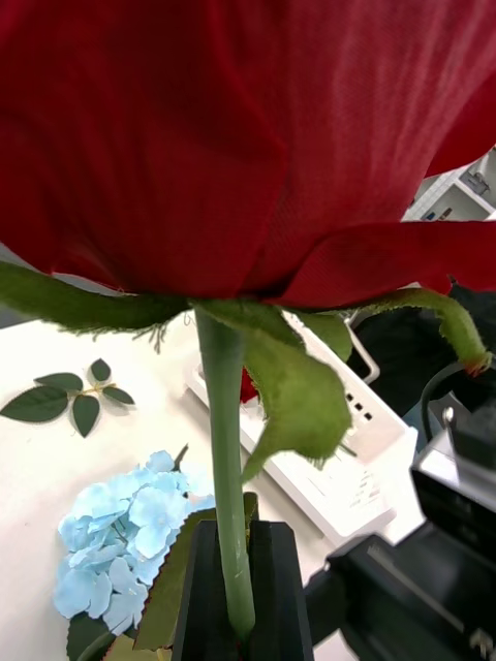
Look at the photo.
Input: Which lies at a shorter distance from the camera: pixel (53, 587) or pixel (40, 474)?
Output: Pixel (53, 587).
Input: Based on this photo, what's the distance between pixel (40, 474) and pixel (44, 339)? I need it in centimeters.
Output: Roughly 19.9 cm.
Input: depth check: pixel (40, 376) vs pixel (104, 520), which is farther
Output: Pixel (40, 376).
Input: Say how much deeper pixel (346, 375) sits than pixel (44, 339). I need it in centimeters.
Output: Roughly 23.6 cm.
